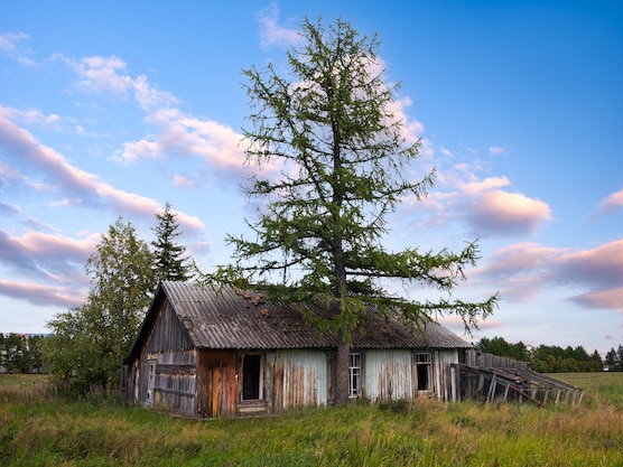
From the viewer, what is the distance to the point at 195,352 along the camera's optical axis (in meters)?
19.5

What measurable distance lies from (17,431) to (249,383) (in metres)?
16.2

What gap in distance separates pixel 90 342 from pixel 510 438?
2473 centimetres

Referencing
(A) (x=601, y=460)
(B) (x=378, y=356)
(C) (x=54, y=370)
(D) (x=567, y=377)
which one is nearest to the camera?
(A) (x=601, y=460)

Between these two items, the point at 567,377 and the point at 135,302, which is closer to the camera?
the point at 135,302

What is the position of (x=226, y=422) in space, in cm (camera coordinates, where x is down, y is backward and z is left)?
(650, -1823, 290)

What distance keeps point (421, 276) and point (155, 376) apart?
12498 mm

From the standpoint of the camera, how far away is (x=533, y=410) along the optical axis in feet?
61.7

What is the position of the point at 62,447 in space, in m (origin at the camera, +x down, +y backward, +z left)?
(4.11, -10.21, 4.78)

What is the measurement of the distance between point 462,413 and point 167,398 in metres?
11.9

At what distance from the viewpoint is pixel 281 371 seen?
20693 mm

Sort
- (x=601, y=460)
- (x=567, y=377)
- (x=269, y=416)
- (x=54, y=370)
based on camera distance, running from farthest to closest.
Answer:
(x=567, y=377) → (x=54, y=370) → (x=269, y=416) → (x=601, y=460)

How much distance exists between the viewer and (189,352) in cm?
2016

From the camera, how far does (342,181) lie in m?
19.9

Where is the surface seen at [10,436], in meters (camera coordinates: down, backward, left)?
(3.97, -10.43, 5.90)

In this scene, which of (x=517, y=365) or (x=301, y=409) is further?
(x=517, y=365)

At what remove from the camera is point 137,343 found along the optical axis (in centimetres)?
2557

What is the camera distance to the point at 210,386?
19.2m

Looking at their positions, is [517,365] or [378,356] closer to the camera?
[378,356]

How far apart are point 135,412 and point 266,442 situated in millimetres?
10888

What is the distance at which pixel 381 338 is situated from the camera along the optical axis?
23753 mm

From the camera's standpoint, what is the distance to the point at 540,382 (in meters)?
24.6

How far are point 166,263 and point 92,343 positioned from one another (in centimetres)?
1271
